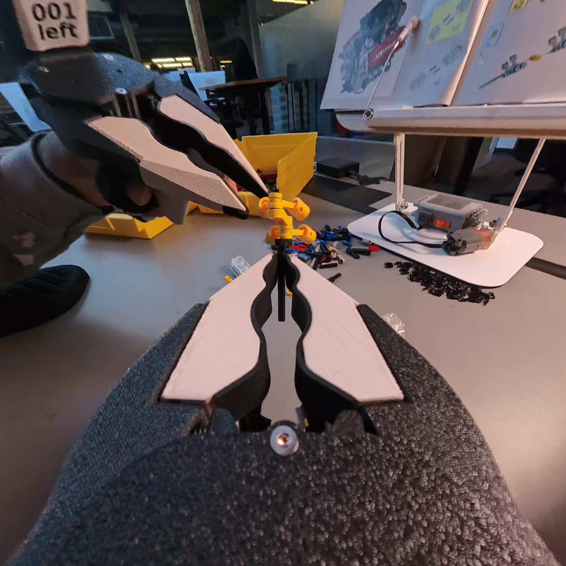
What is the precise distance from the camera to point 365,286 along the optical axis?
30.1 cm

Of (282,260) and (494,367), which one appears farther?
(494,367)

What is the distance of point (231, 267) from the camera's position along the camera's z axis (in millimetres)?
350

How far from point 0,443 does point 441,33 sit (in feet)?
1.78

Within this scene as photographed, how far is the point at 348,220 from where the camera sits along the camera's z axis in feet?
1.47

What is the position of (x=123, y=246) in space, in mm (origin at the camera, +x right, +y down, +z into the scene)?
(-292, -68, 452)

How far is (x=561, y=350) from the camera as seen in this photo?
0.692 feet

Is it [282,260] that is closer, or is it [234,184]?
[282,260]

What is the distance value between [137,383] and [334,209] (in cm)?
48.1

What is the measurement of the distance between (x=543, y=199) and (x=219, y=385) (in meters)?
2.24

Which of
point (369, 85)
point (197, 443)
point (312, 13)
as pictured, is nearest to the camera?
point (197, 443)

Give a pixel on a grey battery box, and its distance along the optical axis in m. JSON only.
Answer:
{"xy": [449, 209], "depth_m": 0.342}

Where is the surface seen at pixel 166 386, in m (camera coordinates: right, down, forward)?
(-0.031, 0.028, 0.067)

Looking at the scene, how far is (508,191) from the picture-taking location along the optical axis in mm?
1979

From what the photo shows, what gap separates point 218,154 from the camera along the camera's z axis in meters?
0.17

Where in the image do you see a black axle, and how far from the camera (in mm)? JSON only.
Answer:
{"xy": [280, 291], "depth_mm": 140}

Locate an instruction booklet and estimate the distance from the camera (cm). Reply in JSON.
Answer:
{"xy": [436, 52], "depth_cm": 25.5}

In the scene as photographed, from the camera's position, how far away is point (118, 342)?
27.0cm

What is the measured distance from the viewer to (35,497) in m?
0.17

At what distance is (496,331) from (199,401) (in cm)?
28.1
